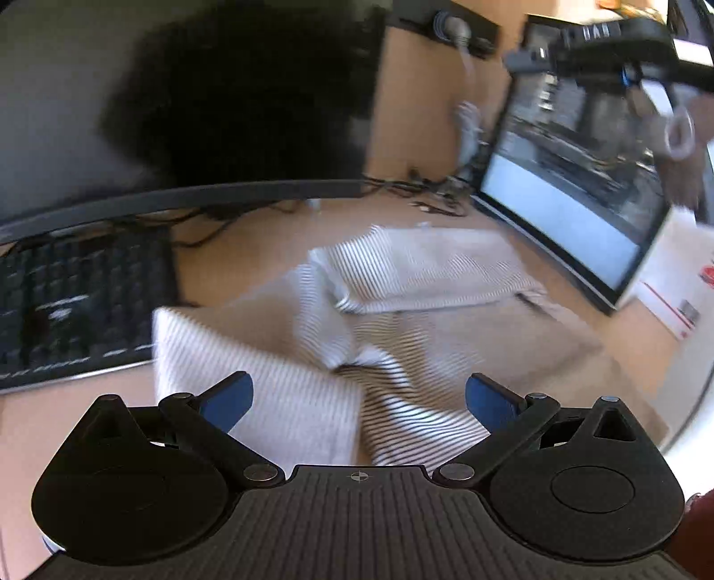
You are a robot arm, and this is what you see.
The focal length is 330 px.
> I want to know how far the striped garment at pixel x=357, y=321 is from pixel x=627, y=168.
17.4 inches
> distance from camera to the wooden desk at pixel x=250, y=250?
14.5 inches
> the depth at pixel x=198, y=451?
2.6 inches
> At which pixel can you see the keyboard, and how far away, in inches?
x=76, y=307, 8.0 inches
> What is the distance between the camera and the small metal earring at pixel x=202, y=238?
I don't see the small metal earring anywhere in the frame.
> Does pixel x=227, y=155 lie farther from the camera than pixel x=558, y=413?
yep
